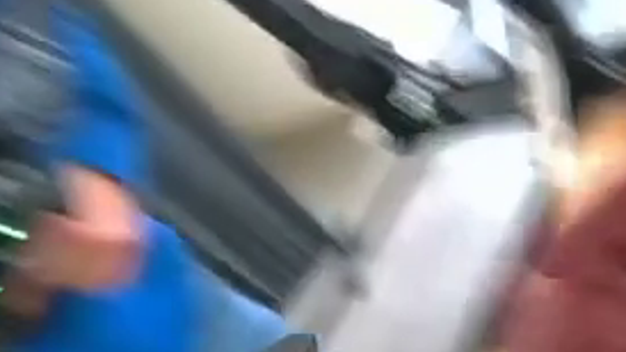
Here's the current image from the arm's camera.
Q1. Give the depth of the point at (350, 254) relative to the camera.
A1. 2.64 meters

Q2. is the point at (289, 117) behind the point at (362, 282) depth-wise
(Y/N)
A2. Y

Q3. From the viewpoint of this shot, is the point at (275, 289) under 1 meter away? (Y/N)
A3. N

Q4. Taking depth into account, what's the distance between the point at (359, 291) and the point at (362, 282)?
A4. 0.04 meters

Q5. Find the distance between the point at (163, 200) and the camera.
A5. 2.34 meters

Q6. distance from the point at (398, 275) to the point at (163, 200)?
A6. 0.75 meters

